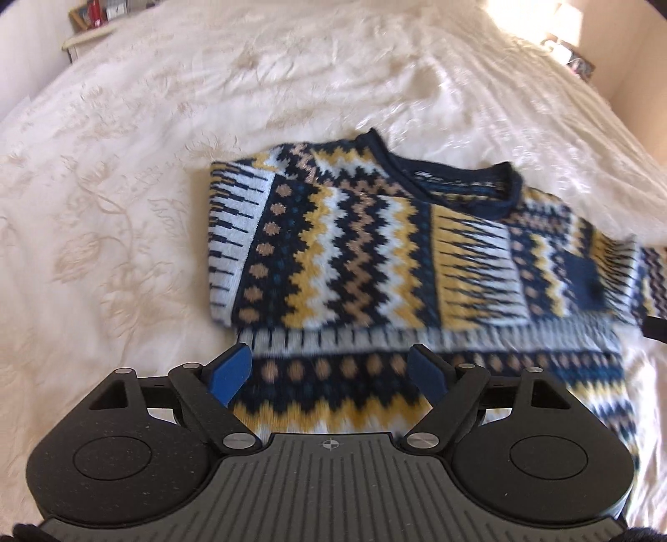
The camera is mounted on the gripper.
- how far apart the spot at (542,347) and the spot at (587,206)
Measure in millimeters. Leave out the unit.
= 256
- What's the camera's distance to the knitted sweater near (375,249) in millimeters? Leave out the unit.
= 239
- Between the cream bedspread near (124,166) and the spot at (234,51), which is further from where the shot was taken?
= spot at (234,51)
